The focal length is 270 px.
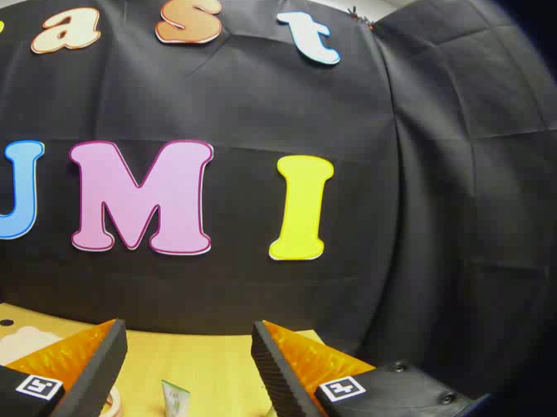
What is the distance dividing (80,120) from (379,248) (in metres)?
0.951

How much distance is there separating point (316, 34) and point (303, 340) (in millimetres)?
939

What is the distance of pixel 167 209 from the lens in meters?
0.578

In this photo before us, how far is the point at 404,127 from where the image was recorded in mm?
804

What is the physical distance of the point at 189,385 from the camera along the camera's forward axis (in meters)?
0.458

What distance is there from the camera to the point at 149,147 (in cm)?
55.2

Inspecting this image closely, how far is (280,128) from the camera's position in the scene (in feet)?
2.201

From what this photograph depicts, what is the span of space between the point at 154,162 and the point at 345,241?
1.881 ft

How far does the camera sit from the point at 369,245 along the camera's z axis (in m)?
0.794

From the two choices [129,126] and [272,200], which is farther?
[272,200]

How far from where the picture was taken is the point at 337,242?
29.57 inches

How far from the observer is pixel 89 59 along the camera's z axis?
0.471 m

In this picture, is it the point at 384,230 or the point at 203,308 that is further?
the point at 384,230

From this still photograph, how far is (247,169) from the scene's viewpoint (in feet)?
2.111

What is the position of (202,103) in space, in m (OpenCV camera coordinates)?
(-0.172, -0.303, 0.599)

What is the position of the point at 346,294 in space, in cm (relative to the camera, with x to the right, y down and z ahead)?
(23.3, 29.8, 78.9)

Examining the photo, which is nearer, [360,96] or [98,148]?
[98,148]

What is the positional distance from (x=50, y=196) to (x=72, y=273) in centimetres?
24.7

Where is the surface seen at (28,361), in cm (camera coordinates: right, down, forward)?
(-9.2, 7.5, 5.3)

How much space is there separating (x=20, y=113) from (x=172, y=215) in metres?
0.549

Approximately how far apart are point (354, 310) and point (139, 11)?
1284 mm
